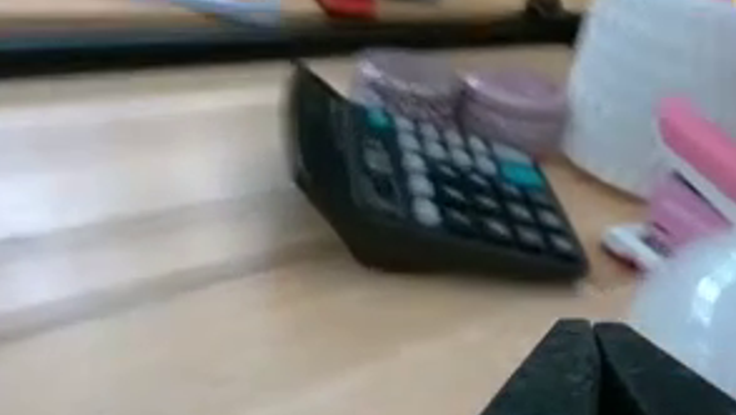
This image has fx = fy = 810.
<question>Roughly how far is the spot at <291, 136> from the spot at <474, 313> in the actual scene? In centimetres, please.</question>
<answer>10.5 cm.</answer>
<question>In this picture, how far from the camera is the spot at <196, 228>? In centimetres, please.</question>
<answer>35.7 cm.</answer>
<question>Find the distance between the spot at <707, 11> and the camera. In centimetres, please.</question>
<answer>39.1 cm.</answer>
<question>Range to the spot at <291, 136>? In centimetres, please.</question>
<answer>34.5 cm.</answer>
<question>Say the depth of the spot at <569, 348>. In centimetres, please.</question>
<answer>9.1 cm.</answer>
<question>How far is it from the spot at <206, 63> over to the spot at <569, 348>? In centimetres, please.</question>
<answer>45.3 cm.</answer>
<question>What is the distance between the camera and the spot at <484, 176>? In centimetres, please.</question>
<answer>39.9 cm.</answer>
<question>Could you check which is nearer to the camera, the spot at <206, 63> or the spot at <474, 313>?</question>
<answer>The spot at <474, 313>.</answer>
